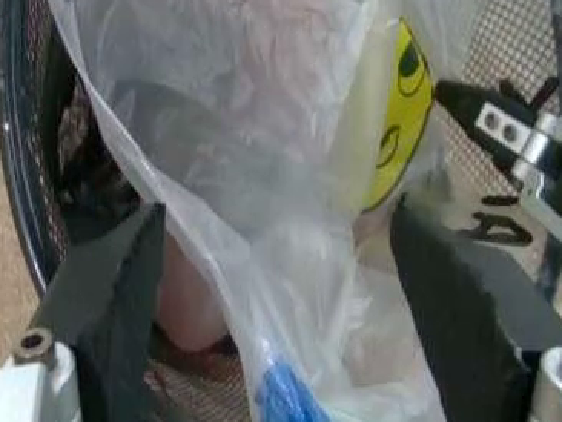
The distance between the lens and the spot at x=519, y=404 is 4 in.
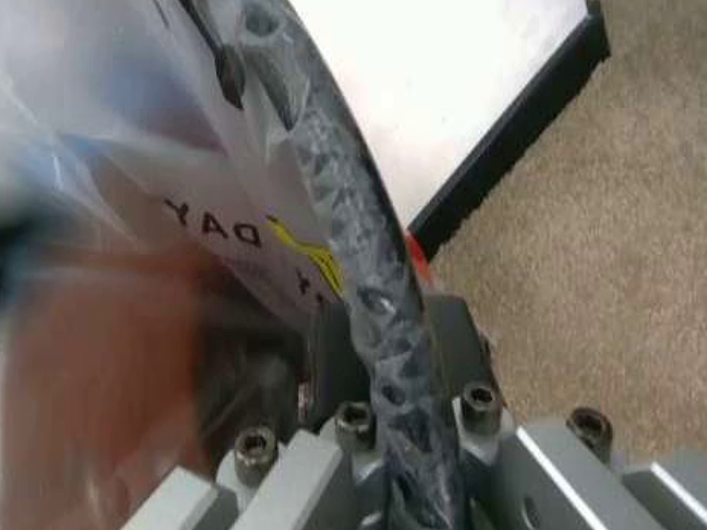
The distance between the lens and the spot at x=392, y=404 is 3 in.
